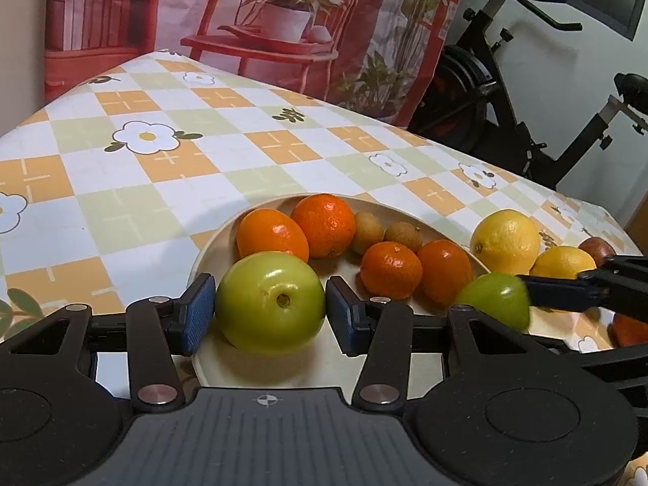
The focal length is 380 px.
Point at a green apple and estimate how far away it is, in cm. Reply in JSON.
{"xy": [269, 302], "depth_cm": 13.4}
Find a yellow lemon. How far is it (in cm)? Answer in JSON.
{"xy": [504, 243], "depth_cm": 22.9}
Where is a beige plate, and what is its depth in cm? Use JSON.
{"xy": [319, 364], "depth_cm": 16.0}
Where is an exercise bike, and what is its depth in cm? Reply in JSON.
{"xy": [467, 84], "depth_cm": 120.2}
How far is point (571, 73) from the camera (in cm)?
106.3
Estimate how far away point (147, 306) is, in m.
0.099
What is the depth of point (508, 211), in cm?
24.5
